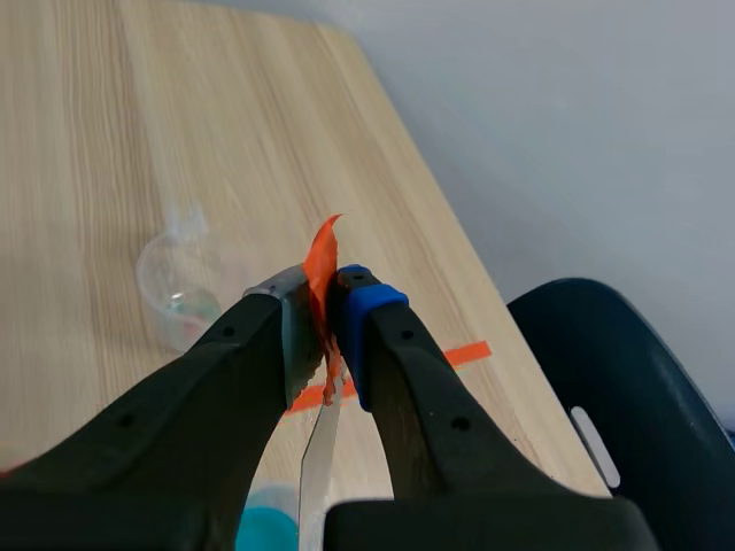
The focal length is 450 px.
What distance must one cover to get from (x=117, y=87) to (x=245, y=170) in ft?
0.628

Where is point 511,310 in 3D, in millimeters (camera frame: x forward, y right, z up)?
(650, 198, -55)

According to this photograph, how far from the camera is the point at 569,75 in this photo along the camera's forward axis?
2.603 ft

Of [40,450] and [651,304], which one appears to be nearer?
[40,450]

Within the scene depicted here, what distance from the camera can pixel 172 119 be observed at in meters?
0.558

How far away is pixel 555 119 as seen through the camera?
0.860 meters

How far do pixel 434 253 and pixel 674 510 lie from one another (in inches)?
15.83

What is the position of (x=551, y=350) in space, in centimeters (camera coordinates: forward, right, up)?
(61.0, 24.1, -10.6)

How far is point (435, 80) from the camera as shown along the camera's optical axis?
0.857 m

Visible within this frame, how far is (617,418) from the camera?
554 mm

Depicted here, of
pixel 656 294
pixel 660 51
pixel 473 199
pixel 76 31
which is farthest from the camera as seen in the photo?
pixel 656 294

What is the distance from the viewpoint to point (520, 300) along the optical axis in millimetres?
646

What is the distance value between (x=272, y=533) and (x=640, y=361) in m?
0.463

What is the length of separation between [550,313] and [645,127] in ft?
1.534

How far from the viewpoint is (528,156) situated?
0.934 metres

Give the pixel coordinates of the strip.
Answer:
(318, 458)

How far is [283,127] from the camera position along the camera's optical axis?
620 mm

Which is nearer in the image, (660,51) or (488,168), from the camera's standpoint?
(660,51)
